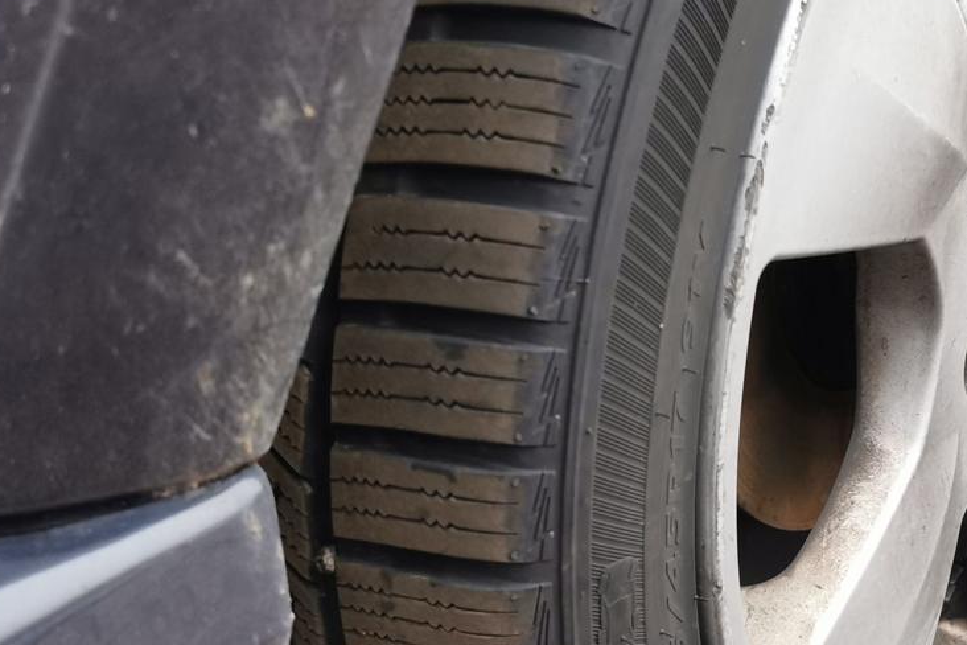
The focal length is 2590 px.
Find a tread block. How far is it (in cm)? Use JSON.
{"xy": [494, 107], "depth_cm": 69.6}
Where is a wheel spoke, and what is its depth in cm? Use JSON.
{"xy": [856, 629], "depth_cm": 84.3}
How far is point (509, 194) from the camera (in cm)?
69.7
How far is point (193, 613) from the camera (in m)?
0.63
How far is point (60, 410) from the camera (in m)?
0.61
